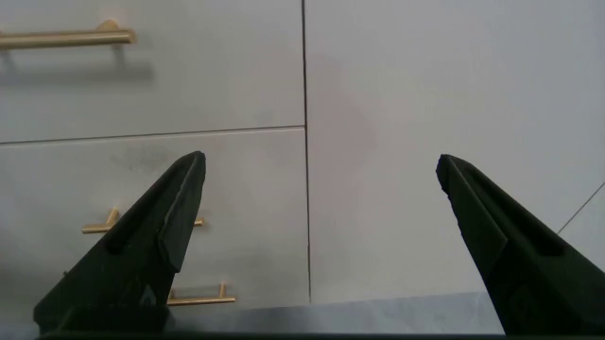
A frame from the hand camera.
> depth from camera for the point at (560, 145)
Roughly 15.1 inches.
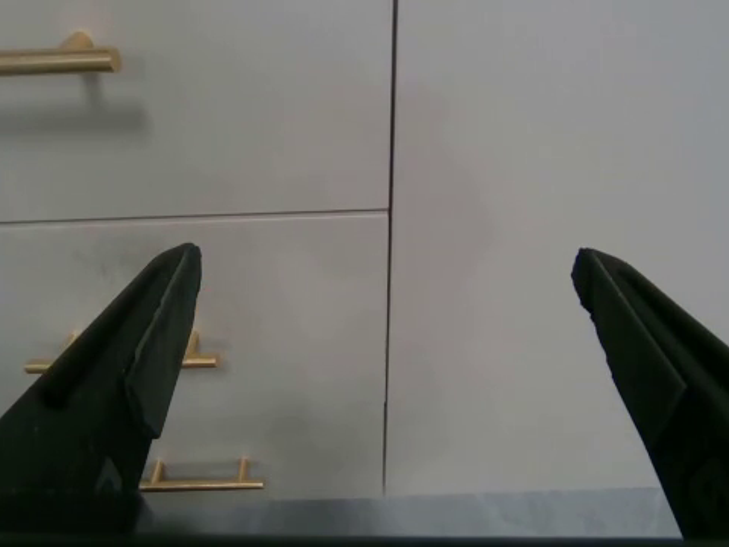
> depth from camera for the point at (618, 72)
Roughly 10.7 inches.
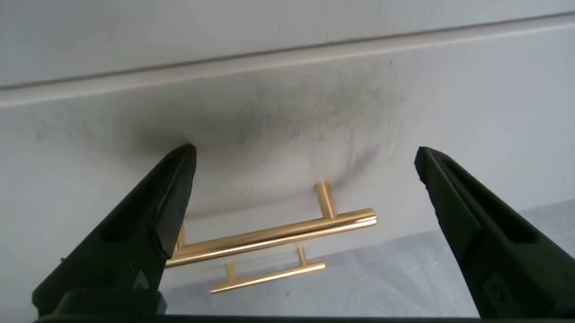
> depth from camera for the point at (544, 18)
Roughly 5.3 inches.
